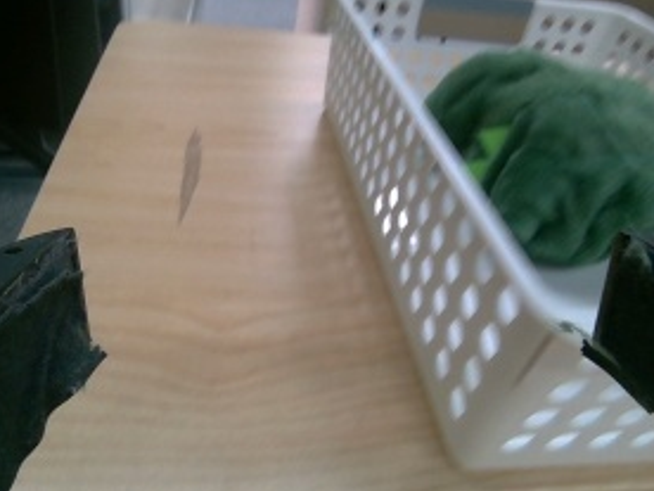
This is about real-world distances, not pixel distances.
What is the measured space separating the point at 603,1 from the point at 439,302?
1.771m

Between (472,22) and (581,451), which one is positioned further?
(472,22)

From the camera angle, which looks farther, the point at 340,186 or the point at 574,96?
the point at 340,186

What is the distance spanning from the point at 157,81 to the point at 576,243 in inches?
11.16

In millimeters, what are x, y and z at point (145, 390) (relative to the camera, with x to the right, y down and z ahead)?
(-64, 51, 176)

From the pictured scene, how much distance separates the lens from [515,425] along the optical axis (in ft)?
0.509

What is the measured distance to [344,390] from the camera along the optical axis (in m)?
0.192

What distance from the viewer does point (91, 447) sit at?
6.22 inches

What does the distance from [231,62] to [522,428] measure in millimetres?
342

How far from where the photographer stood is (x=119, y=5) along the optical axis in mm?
1302

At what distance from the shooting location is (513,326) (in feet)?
0.451

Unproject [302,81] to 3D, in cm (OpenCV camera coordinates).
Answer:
(-2.0, -12.5, 39.2)

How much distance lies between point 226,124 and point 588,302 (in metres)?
0.226

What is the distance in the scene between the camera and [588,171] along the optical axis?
0.232m

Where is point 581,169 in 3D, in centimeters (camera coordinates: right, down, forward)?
(11.1, -3.3, 23.3)

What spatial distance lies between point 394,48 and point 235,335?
239mm

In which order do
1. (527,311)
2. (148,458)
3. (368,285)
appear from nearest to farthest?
(527,311) → (148,458) → (368,285)

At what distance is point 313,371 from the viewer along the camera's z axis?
0.642 ft

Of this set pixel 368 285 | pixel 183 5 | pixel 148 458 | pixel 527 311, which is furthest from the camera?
pixel 183 5

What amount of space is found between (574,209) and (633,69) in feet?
0.592

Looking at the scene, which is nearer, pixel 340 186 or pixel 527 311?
pixel 527 311

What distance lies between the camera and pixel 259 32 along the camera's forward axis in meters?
0.464

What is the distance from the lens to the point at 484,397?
0.509 ft
